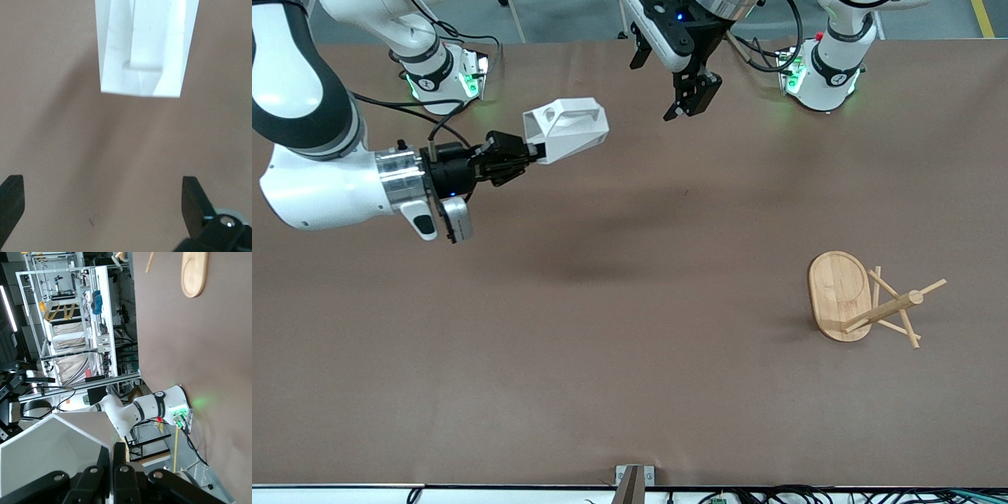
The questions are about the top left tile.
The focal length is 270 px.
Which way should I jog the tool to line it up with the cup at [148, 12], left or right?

Right

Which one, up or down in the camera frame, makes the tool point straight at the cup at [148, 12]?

Up

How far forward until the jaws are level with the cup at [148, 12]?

8.9 centimetres

